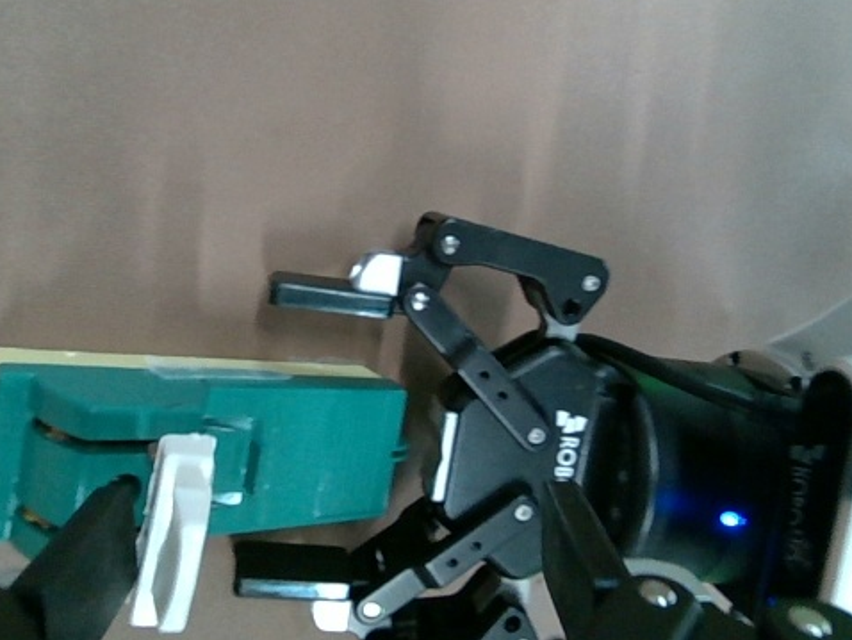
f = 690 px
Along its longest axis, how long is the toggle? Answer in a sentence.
It's about 4 cm long.
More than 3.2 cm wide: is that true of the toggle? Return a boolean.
False
